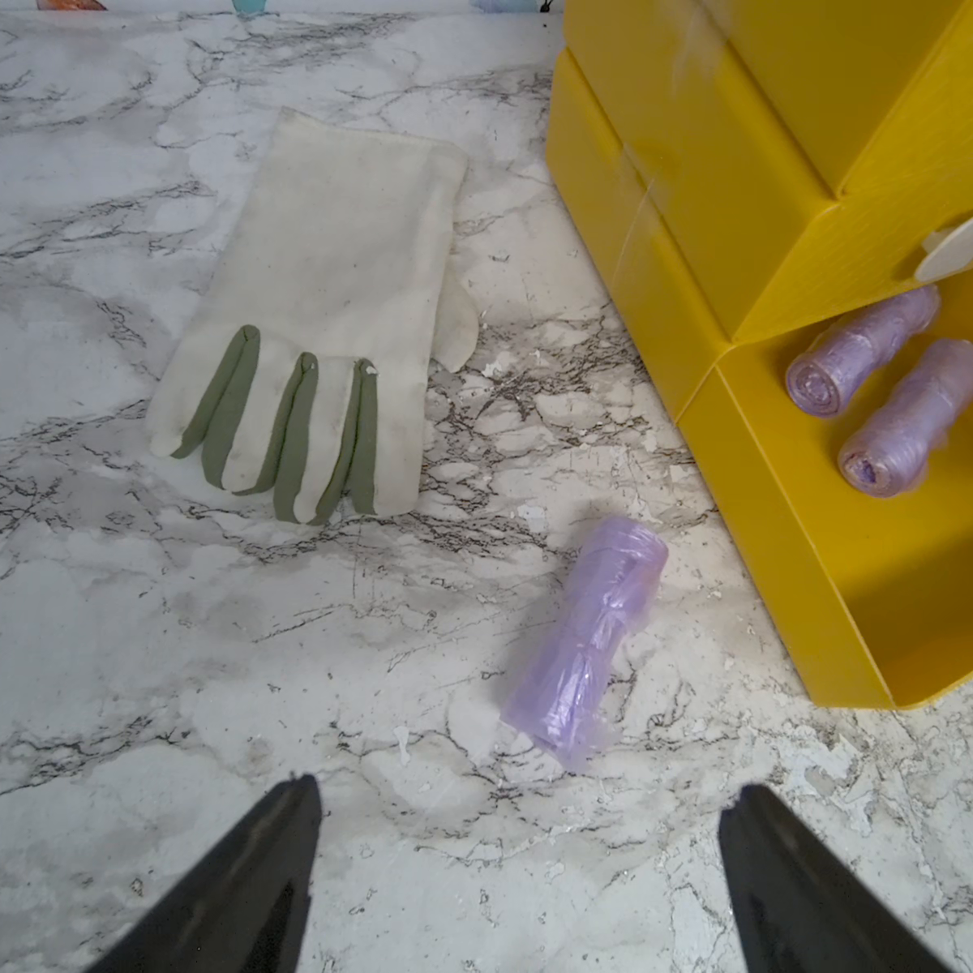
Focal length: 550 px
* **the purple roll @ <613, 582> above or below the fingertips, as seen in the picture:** Above.
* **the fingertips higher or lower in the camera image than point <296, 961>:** Higher.
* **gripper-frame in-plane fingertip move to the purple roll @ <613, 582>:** Right: 5 cm; down: 6 cm.
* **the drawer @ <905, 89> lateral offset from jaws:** Right: 10 cm.
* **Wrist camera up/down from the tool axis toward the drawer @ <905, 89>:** Up.
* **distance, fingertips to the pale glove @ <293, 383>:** 26 cm.
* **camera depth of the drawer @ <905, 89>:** 15 cm.
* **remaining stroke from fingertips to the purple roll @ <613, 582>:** 15 cm.
